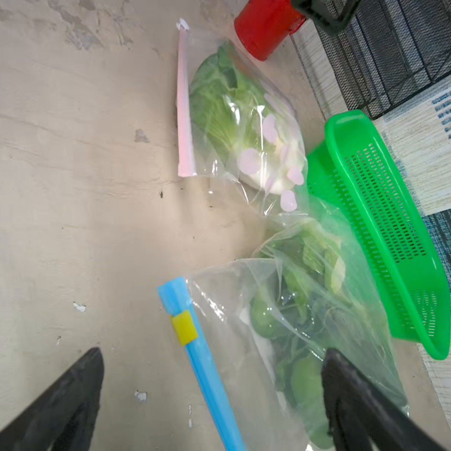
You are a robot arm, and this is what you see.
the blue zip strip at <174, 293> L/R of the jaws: left
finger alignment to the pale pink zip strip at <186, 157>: 2.4 centimeters to the left, then 4.2 centimeters up
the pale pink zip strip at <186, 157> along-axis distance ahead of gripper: 14.0 centimeters
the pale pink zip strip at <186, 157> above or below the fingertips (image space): above
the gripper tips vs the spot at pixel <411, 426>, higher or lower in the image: higher
